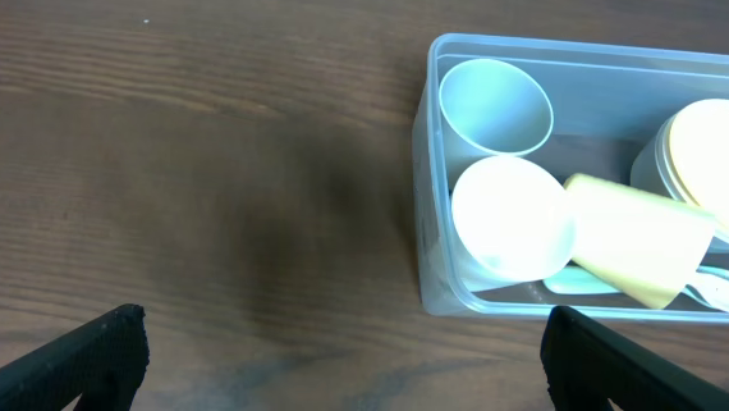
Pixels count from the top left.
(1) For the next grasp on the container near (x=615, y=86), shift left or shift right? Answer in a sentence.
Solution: With respect to the fingers, the container near (x=615, y=86) is located on the right.
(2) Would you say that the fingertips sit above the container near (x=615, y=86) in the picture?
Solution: No.
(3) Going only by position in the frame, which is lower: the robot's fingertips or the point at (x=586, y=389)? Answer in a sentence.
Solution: In the frame, the point at (x=586, y=389) appears lower than the robot's fingertips.
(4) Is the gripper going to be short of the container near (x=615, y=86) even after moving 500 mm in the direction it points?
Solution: no
